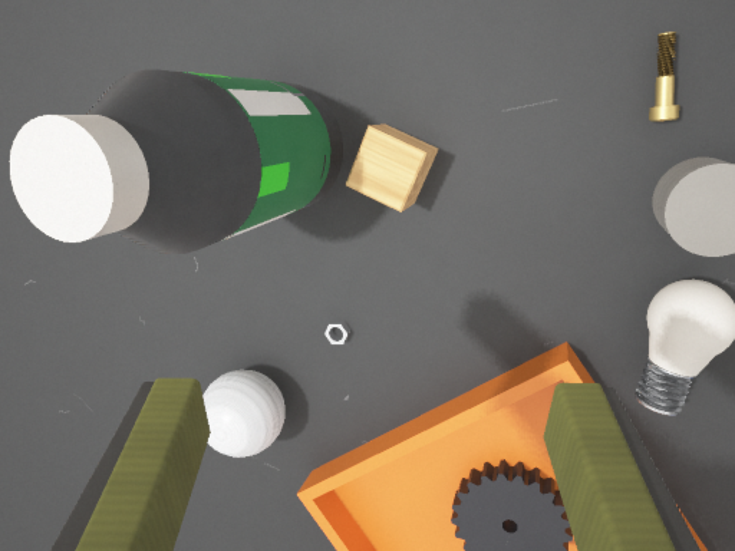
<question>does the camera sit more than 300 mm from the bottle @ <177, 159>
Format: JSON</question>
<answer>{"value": false}</answer>
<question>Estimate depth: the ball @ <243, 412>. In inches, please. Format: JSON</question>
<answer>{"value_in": 9.9}</answer>
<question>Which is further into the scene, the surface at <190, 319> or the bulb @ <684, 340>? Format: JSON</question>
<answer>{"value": "surface at <190, 319>"}</answer>
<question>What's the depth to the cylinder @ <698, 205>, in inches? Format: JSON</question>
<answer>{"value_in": 7.3}</answer>
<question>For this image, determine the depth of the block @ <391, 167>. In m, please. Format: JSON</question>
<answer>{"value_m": 0.214}</answer>
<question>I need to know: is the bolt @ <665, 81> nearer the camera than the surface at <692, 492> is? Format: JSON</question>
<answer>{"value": true}</answer>
